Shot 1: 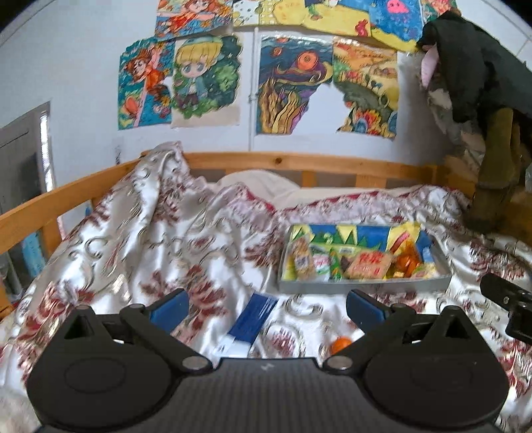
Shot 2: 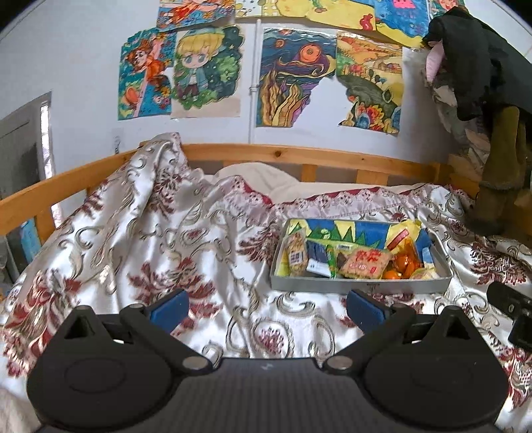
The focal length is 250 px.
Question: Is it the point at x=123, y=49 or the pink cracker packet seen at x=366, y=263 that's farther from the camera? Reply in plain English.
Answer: In terms of distance to the camera, between the point at x=123, y=49 and the pink cracker packet seen at x=366, y=263 the larger belongs to the point at x=123, y=49.

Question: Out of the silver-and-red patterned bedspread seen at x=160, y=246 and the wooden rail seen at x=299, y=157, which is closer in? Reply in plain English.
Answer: Looking at the silver-and-red patterned bedspread seen at x=160, y=246 and the wooden rail seen at x=299, y=157, what sits nearer the lens is the silver-and-red patterned bedspread.

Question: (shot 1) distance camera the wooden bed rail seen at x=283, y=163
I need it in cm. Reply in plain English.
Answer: The estimated depth of the wooden bed rail seen at x=283, y=163 from the camera is 79.5 cm.

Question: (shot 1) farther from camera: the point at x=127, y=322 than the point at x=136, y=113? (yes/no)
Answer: No.

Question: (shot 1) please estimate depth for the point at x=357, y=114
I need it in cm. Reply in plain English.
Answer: The point at x=357, y=114 is at a depth of 77.6 cm.

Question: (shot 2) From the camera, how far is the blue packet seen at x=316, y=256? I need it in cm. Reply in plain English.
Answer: The range from the camera to the blue packet seen at x=316, y=256 is 47.3 cm.

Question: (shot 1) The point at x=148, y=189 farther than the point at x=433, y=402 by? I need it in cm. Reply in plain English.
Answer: The distance from the camera to the point at x=148, y=189 exceeds that to the point at x=433, y=402 by 47.4 cm.

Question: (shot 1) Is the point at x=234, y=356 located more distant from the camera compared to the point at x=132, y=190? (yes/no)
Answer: No.

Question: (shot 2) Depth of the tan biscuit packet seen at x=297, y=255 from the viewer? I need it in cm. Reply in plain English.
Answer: The tan biscuit packet seen at x=297, y=255 has a depth from the camera of 46.6 cm.

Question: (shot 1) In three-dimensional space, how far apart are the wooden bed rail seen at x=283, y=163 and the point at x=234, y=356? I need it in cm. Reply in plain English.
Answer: The direct distance between the wooden bed rail seen at x=283, y=163 and the point at x=234, y=356 works out to 64.8 cm.

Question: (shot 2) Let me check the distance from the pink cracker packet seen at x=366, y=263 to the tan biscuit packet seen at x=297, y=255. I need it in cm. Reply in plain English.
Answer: The vector from the pink cracker packet seen at x=366, y=263 to the tan biscuit packet seen at x=297, y=255 has a length of 13.4 cm.

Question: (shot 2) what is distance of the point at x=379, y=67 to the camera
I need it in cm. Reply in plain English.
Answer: The point at x=379, y=67 sits 67.4 cm from the camera.

